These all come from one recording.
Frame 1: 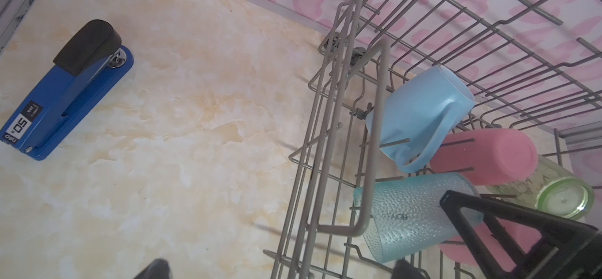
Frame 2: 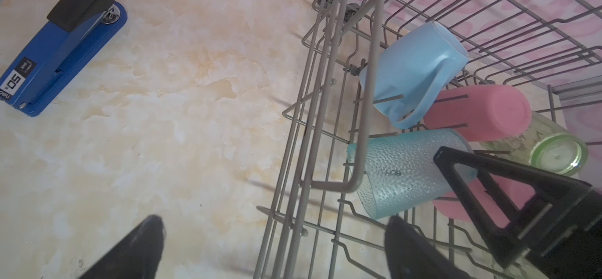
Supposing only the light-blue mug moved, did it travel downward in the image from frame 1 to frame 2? No
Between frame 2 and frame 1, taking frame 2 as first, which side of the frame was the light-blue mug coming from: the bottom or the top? The top
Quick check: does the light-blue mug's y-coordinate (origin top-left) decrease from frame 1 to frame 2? Yes
